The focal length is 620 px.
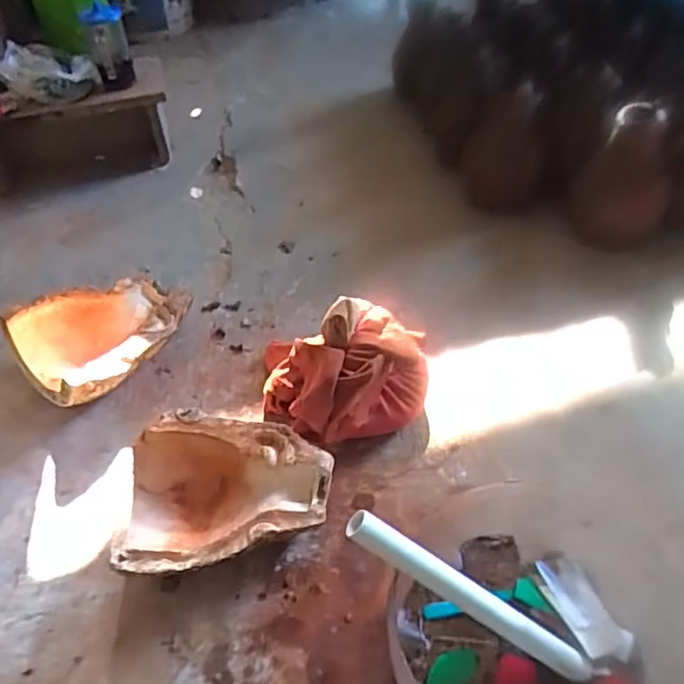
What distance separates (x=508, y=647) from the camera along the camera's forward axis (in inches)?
22.87

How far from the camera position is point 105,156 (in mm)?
1268

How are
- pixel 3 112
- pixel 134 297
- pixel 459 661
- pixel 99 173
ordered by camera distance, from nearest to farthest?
pixel 459 661, pixel 134 297, pixel 3 112, pixel 99 173

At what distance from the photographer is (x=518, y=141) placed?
1.116 metres

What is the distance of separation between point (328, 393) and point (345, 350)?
0.184 ft

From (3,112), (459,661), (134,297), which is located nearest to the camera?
(459,661)

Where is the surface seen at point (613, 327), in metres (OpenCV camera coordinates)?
(0.387, -0.021, 0.882)

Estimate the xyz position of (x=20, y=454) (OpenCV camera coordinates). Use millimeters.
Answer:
(-419, 147, 806)

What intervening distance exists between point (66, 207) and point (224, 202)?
0.966 feet

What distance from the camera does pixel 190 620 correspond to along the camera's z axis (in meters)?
0.649

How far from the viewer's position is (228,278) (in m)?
1.025

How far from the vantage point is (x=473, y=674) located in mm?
570

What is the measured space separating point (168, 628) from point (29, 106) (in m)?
0.981

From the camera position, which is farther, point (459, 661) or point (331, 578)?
point (331, 578)

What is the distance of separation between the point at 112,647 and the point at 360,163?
92.0 cm

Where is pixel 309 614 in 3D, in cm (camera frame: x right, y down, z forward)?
(-3.3, 28.4, 64.4)

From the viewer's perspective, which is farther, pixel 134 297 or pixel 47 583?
pixel 134 297

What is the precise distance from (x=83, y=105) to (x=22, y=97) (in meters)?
0.109

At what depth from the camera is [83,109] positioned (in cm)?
117.9

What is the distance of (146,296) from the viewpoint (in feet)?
3.023

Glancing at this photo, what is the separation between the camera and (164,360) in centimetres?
89.4

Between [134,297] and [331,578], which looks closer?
[331,578]

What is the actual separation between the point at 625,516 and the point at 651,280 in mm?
381
